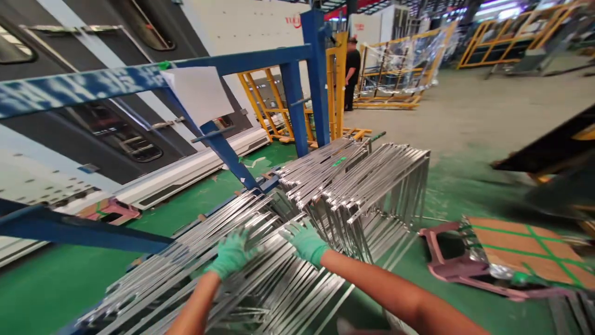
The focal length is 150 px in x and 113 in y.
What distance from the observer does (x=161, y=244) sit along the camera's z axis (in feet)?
1.743

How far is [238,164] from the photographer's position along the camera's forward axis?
581 millimetres

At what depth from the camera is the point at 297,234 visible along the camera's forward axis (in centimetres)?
45.0

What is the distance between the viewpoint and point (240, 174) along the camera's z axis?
618 millimetres

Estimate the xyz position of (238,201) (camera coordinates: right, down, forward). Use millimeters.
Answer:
(-237, 191, 637)

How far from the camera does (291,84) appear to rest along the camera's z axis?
0.581m

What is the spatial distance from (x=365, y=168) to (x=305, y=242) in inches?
18.13

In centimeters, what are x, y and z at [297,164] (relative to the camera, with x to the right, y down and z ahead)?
(2.3, -2.5, 79.4)

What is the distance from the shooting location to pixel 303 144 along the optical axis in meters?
0.830

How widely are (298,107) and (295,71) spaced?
16.0 centimetres

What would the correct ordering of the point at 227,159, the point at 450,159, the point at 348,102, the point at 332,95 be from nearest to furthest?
1. the point at 227,159
2. the point at 332,95
3. the point at 450,159
4. the point at 348,102

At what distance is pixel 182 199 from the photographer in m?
2.077

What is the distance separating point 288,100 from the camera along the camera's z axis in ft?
2.073

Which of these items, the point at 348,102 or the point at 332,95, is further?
the point at 348,102

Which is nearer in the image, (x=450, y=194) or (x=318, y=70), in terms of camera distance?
(x=318, y=70)

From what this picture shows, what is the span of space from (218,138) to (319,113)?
51.7 cm

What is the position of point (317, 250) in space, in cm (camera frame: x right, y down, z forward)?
(6.9, 30.4, 40.8)

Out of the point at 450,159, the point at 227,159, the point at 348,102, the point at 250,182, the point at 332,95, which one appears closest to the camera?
the point at 227,159

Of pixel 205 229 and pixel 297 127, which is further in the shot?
pixel 297 127

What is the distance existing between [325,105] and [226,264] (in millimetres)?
851

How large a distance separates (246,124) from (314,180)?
82.17 inches

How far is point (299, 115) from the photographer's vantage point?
2.262 feet

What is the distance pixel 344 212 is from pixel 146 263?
27.92 inches
